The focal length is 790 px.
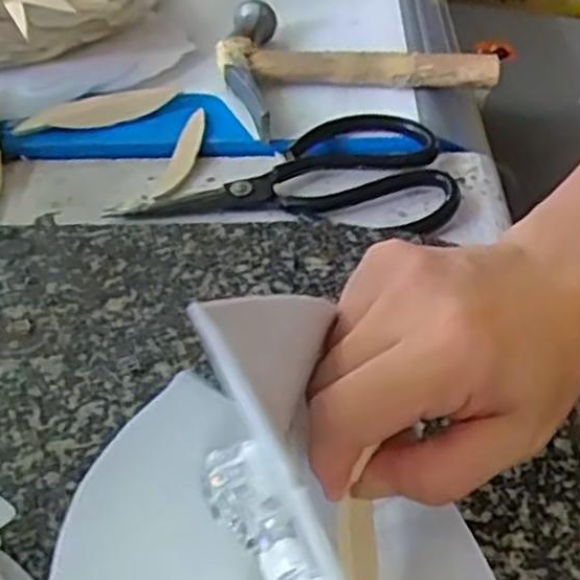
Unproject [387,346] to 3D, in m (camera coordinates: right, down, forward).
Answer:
(0.027, 0.016, 0.218)

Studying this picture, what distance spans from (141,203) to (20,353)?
0.135 m

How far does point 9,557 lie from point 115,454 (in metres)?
0.107

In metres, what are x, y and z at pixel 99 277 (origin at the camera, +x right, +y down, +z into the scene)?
(-0.090, -0.005, 0.379)

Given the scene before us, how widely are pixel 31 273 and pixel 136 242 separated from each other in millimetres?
52

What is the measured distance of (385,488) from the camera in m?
0.232

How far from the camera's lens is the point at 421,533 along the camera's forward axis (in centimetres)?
25.8

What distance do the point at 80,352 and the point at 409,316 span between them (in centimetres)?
17.9

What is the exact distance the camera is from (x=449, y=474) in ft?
0.735

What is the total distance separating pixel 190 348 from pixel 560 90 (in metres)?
0.882

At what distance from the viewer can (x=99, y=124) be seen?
49.7 centimetres

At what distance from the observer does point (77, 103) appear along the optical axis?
493mm

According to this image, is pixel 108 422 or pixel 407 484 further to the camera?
pixel 108 422

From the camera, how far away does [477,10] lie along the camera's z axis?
4.441 feet

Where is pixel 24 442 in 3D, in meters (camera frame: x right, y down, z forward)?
(-0.104, 0.060, 0.309)

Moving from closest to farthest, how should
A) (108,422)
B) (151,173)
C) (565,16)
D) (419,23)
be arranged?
(108,422), (151,173), (419,23), (565,16)

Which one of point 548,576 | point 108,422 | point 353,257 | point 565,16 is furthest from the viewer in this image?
point 565,16

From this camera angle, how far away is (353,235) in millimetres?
393

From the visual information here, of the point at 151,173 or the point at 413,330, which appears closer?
the point at 413,330

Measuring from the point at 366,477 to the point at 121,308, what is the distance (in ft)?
0.560

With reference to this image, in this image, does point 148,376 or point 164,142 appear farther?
point 164,142

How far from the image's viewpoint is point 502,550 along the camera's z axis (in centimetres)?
26.6

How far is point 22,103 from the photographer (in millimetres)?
511
